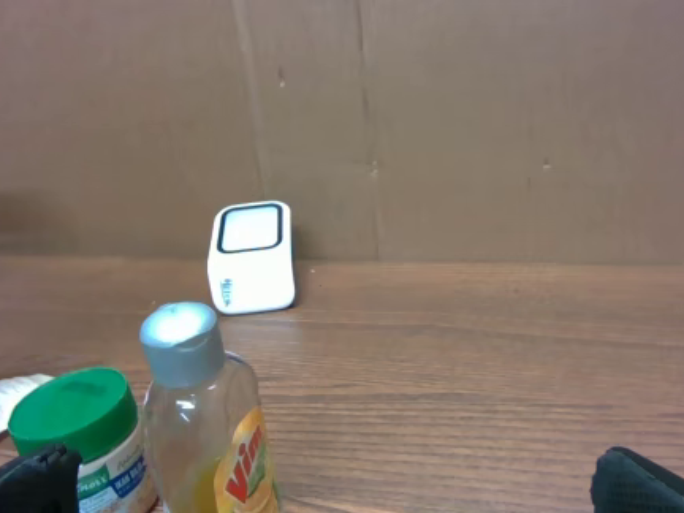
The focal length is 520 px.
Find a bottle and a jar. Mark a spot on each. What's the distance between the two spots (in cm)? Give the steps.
Bottle: pixel (206, 442), depth: about 21.4 cm
Jar: pixel (76, 412), depth: about 29.0 cm
Offset in the image plane: about 9.6 cm
Depth offset = 29.0 - 21.4 = 7.6 cm
Distance = sqrt(offset in the image plane^2 + depth offset^2) = sqrt(9.6^2 + 7.6^2) = 12.2 cm
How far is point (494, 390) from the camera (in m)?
0.400
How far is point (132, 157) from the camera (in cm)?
70.6
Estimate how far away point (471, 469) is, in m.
0.332
